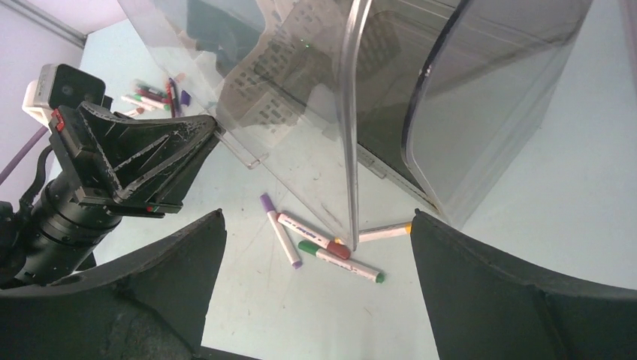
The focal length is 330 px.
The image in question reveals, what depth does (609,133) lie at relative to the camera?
332 mm

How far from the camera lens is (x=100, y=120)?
0.25 metres

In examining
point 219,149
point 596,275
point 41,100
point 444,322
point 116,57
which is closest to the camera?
point 444,322

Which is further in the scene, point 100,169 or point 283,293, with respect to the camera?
point 283,293

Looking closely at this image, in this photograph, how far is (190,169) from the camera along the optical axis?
0.801 ft

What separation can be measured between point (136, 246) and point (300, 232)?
0.35m

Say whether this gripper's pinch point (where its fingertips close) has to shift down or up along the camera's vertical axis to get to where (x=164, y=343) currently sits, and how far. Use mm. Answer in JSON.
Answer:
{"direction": "down", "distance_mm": 29}

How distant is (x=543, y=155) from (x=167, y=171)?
37.5cm

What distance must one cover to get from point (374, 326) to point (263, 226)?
0.690 ft

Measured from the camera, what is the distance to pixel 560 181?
340mm

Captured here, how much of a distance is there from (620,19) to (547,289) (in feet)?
1.48

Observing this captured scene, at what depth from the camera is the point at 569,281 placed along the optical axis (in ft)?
0.24

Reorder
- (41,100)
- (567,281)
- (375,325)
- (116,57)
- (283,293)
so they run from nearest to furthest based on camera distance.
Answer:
1. (567,281)
2. (41,100)
3. (375,325)
4. (283,293)
5. (116,57)

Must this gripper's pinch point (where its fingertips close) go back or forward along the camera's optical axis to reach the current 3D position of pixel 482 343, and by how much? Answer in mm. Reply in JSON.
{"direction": "back", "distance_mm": 65}

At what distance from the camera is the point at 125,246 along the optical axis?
1.997ft

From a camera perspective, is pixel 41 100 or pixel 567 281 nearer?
pixel 567 281

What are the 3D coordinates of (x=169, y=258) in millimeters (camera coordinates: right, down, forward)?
(-44, 22, 92)

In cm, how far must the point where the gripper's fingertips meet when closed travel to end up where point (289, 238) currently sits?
32.1

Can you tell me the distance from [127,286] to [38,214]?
0.25 m

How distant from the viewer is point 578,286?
0.218ft

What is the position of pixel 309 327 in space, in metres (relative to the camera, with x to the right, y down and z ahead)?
(-0.016, 0.191, 0.418)

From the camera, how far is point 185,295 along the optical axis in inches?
4.04

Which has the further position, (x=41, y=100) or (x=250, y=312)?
(x=250, y=312)

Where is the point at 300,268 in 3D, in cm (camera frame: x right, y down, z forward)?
(-2.9, 12.1, 44.4)

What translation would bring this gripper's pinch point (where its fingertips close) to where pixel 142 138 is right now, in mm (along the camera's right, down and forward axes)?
(-135, -49, 97)

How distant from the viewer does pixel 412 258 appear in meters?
0.39

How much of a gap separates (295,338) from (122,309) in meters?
0.40
